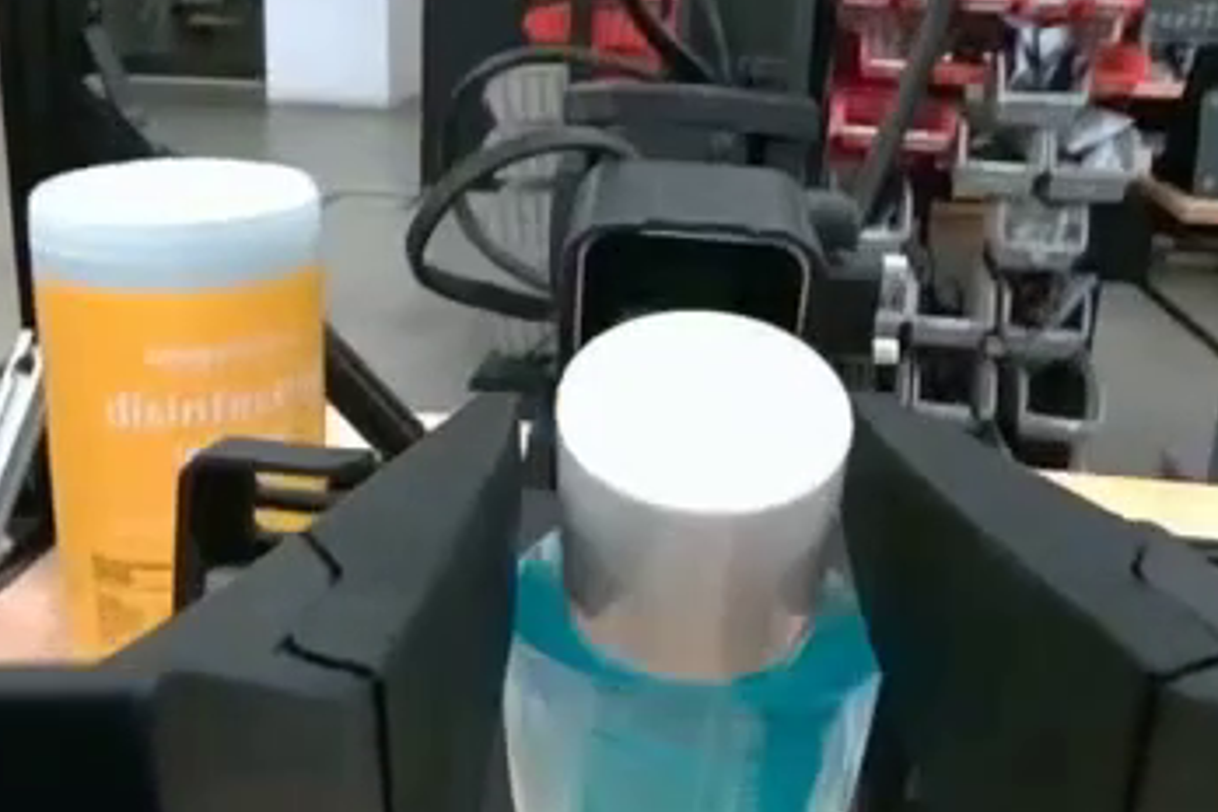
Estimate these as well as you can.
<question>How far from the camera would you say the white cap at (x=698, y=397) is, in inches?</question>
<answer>3.5 inches</answer>
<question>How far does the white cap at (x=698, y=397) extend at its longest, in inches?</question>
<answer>1.1 inches</answer>
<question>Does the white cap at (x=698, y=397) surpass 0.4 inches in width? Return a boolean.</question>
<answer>true</answer>
